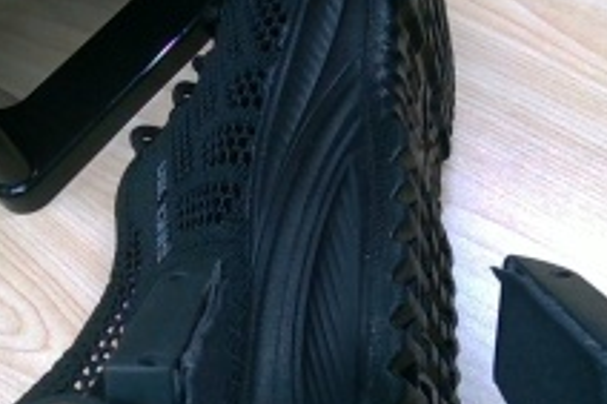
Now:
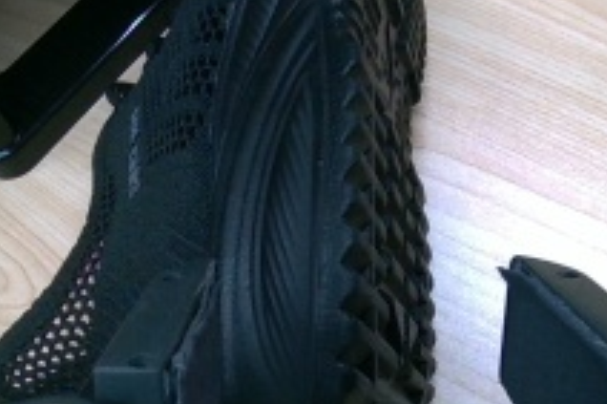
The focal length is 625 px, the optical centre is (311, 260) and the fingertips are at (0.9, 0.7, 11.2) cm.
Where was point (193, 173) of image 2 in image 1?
[228, 250]
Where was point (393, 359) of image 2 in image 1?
out of view
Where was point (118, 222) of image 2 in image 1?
[145, 285]
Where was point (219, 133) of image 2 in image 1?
[257, 210]
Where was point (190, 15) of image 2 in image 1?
[226, 75]
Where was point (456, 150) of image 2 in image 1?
[484, 207]
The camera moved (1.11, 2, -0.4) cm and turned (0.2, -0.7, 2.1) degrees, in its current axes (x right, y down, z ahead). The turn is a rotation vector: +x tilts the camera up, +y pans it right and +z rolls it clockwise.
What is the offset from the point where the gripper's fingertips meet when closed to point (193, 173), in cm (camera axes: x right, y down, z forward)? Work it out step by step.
Match in image 1: (228, 250)
Lens distortion: small
With the camera's turn undone = (228, 250) rotated by (-0.2, 0.7, -2.1) degrees = (235, 255)
Parallax in y = 255 - 173 = 82 px
Pixels from centre = 255 - 260 = -5 px
Depth = (focal length × move down - pixels from centre × move ahead) / parallax = (625 × 2 - (-5) × (-0.4)) / 82 = (1250 - 2) / 82 = 1248 / 82 = 15.2 cm
Right of the camera = (x - centre x) × depth / focal length = (193 - 311) × 15.2 / 625 = -2.9 cm
Down from the camera = (y - centre y) × depth / focal length = (173 - 260) × 15.2 / 625 = -2.1 cm
Offset = (right, down, depth) - fingertips = (-2.9, -2.1, 15.2) - (0.9, 0.7, 11.2) = (-3.8, -2.8, 4.0) cm
Is that point where the fingertips would close? no
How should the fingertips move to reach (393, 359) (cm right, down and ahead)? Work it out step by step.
Match in image 1: out of view, so can't triangulate
Estimated depth ≈ 14.5 cm
Right of the camera = (x - centre x) × depth / focal length = (393 - 311) × 14.5 / 625 = 1.9 cm
Down from the camera = (y - centre y) × depth / focal length = (359 - 260) × 14.5 / 625 = 2.3 cm
Offset = (right, down, depth) - fingertips = (1.9, 2.3, 14.5) - (0.9, 0.7, 11.2) = (1.0, 1.6, 3.3) cm
Is that point where the fingertips would close? no
